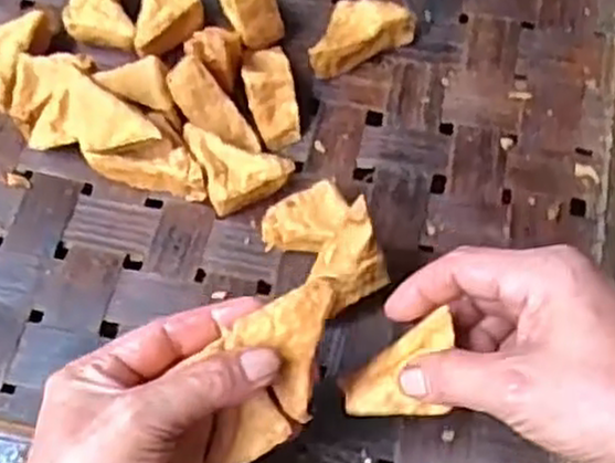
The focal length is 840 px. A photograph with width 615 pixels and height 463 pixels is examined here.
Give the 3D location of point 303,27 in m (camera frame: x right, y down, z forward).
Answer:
(-0.003, -0.139, 0.580)

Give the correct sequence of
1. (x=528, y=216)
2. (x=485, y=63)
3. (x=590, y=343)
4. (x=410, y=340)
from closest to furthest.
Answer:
(x=590, y=343) → (x=410, y=340) → (x=528, y=216) → (x=485, y=63)

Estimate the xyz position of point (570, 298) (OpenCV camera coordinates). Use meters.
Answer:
(0.106, 0.027, 0.336)

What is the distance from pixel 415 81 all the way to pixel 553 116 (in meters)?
0.091

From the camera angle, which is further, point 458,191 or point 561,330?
point 458,191

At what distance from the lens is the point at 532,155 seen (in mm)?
522

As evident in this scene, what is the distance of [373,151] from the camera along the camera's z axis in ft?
1.738

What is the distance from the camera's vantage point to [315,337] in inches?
14.75

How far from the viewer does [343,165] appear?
528 millimetres

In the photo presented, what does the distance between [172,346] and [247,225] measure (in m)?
0.140

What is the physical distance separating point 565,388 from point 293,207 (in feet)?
0.691

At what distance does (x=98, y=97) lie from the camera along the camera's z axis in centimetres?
49.2

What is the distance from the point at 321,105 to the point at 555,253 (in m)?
0.242

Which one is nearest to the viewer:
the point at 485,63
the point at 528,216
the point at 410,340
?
the point at 410,340

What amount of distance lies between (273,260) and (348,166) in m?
0.078

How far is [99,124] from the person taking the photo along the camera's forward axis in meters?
0.492

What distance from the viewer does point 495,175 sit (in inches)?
20.33

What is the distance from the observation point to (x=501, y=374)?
0.337m

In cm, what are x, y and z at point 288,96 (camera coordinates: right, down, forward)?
(-1.2, -8.4, 52.8)

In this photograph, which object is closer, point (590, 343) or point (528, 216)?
point (590, 343)

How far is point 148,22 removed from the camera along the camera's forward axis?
0.554 m

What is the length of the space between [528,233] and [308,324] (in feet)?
0.598

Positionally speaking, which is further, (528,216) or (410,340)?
(528,216)
